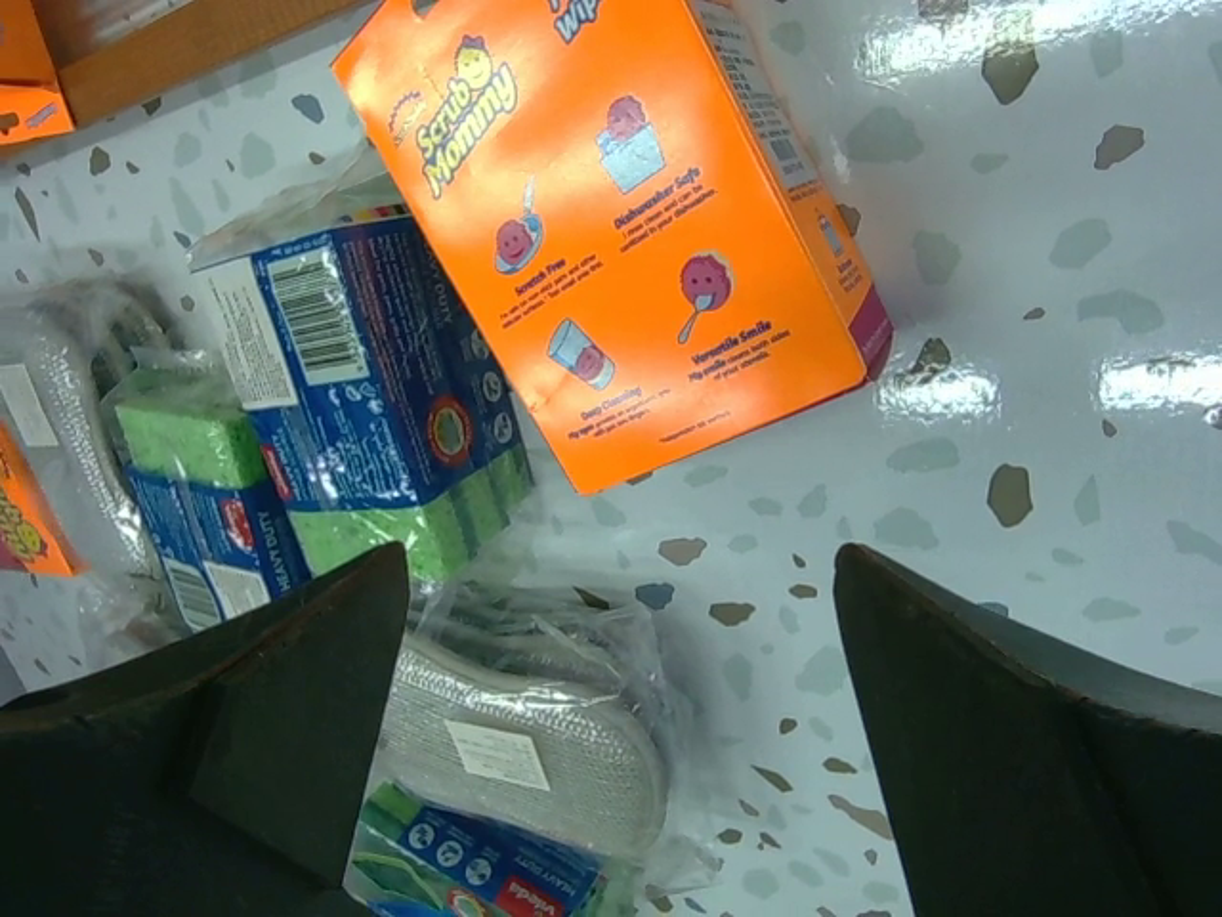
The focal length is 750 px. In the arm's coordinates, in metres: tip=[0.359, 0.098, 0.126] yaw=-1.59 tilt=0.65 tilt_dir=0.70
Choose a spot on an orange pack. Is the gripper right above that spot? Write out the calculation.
Orange pack: at (613, 190)
Going straight down, the gripper lands at: (741, 441)
Error right in the picture: about -0.038 m
Error up in the picture: about 0.065 m
Picture right, in the arm's axes = (cos(yaw), sin(yaw)) = (cos(-1.59), sin(-1.59)) = (-0.019, -1.000)
Picture up, in the arm's axes = (-sin(yaw), cos(yaw)) = (1.000, -0.019)
Move = error right * picture right + error up * picture up = -0.038 * (-0.019, -1.000) + 0.065 * (1.000, -0.019) = (0.066, 0.037) m
New position = tip + move = (0.359, 0.098) + (0.066, 0.037) = (0.425, 0.135) m
Distance to move = sqrt(0.066^2 + 0.037^2) = 0.076 m
Lined up (within 0.02 m)? 0.076 >= 0.02, so no
